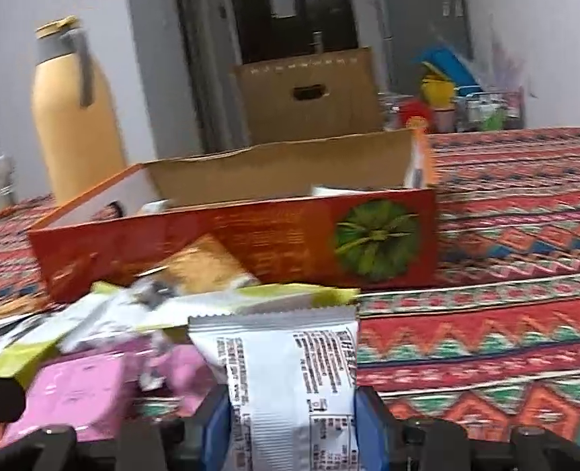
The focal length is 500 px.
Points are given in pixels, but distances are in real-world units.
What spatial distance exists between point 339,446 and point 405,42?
3165 millimetres

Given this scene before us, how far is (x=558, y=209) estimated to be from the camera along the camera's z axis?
0.422 m

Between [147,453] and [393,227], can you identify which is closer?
[147,453]

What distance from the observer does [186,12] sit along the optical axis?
3672 mm

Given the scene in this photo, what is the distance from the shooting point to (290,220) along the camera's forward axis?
0.325 m

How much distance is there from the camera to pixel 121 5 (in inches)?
104.02

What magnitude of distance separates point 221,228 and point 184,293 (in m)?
0.065

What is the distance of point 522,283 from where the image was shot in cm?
30.8

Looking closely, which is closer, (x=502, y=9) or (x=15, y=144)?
(x=502, y=9)

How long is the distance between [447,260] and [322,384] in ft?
0.832

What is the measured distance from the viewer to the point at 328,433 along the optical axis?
0.126m

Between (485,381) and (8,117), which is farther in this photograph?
(8,117)

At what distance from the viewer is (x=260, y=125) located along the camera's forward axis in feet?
4.333

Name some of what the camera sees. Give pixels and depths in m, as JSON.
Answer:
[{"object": "white packet", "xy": [285, 399], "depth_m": 0.130}]

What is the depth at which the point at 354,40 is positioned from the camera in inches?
182.27

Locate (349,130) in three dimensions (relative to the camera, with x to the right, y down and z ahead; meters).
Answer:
(0.161, -0.286, 1.337)

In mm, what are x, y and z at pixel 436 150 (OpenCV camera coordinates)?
(213, -126, 706)

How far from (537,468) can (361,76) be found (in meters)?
1.351
